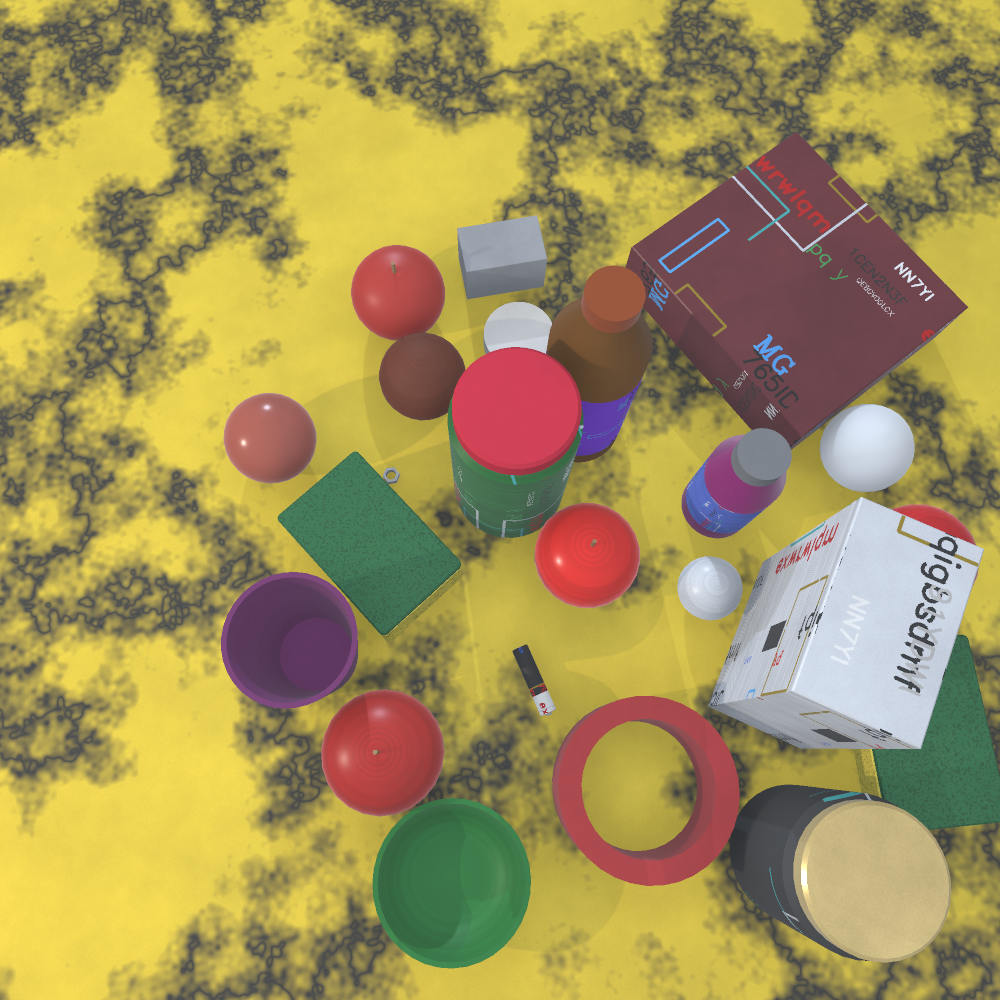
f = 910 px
Input: Which is further off, the jar @ (842, 870) or the cap @ (517, 327)?
Output: The cap
Input: Which is further off, pixel (136, 190) or the sponge @ (372, 545)?
Output: Pixel (136, 190)
Input: Which is further off, pixel (971, 961) or pixel (441, 98)?
Output: Pixel (441, 98)
Input: Which is further off, pixel (823, 696) or pixel (897, 327)?
Output: Pixel (897, 327)
